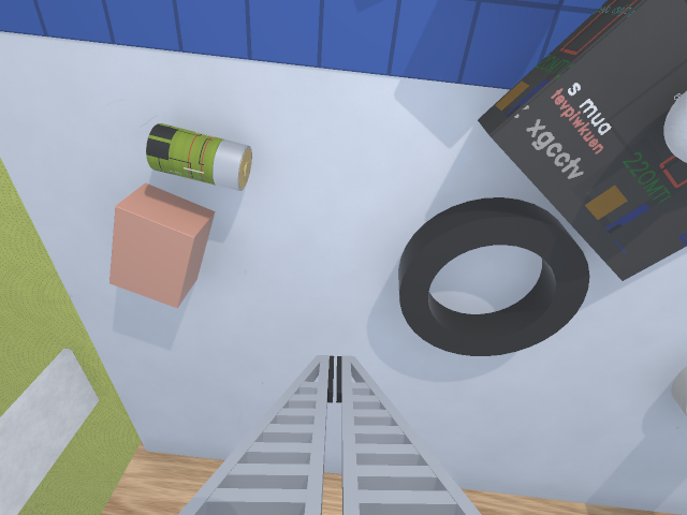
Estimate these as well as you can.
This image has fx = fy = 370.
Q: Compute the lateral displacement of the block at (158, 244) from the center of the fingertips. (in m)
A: Left: 0.107m
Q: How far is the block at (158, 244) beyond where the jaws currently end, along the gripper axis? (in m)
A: 0.101m
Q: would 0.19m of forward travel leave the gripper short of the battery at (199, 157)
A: No
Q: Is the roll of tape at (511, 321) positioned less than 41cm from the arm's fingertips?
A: Yes
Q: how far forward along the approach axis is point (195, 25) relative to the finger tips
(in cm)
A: 9.0cm
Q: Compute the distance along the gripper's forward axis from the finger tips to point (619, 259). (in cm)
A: 7.9cm
